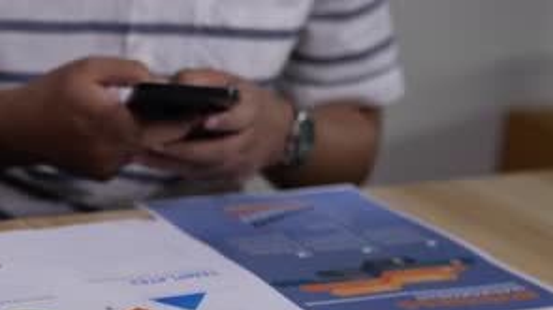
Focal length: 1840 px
Prompt: Which is further into the scene, the smartphone at (x=177, y=100) or point (x=34, y=23)?
Response: Point (x=34, y=23).

Prompt: I'd like to know the distance between the smartphone at (x=177, y=100) and point (x=34, y=23). In cm, please. A rough figure will do.
Response: 33 cm.

Prompt: How far away from the viewer does point (x=474, y=215) sit in cm? A rough figure will do.
Response: 189 cm.

